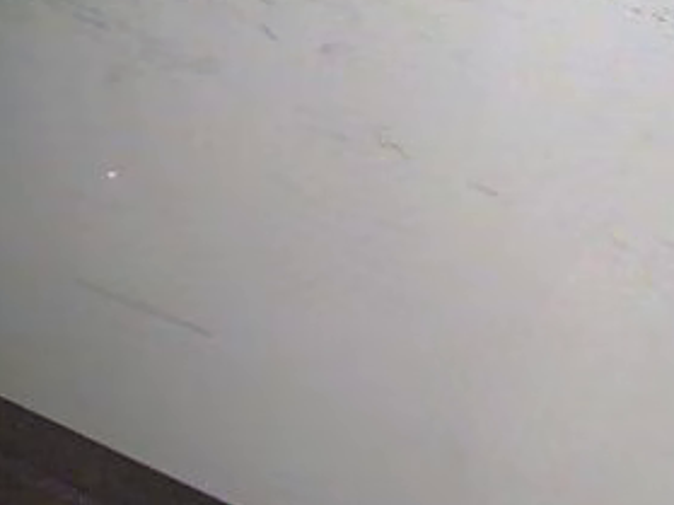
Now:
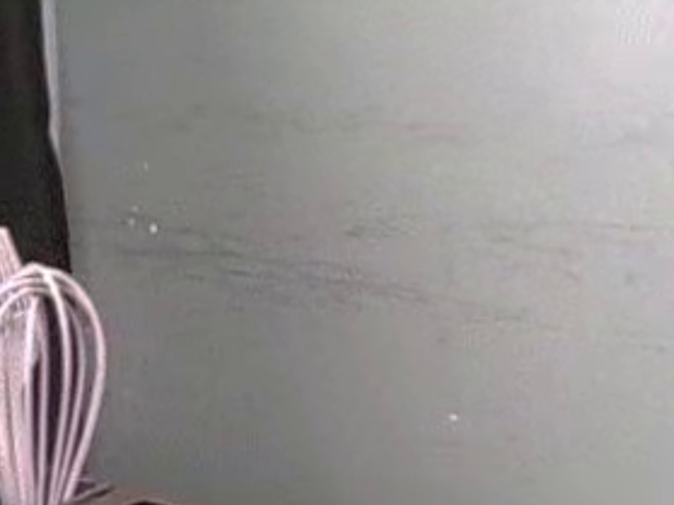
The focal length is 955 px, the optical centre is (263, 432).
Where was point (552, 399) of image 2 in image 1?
[220, 174]
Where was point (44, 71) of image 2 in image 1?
out of view
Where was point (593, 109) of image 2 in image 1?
out of view
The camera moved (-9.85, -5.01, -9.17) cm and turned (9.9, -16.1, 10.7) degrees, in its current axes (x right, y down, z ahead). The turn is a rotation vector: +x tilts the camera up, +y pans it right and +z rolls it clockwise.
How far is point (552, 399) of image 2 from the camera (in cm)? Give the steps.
In image 1: (220, 174)
Lens distortion: small
With the camera's turn undone = (220, 174) rotated by (-9.9, 16.1, -10.7) degrees = (457, 329)
Disparity in x = 457 - 552 = -95 px
Pixels from centre = 457 - 263 = 194 px
Depth = (focal length * move right - pixels from centre * move ahead) / disparity = (955 * (-9.85) - 194 * (-9.17)) / (-95) = (-9406.75 - (-1778.98)) / (-95) = -7627.77 / (-95) = 80.3 cm
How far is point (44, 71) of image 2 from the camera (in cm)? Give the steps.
In image 1: out of view, so can't triangulate
Depth by eye: about 93.5 cm
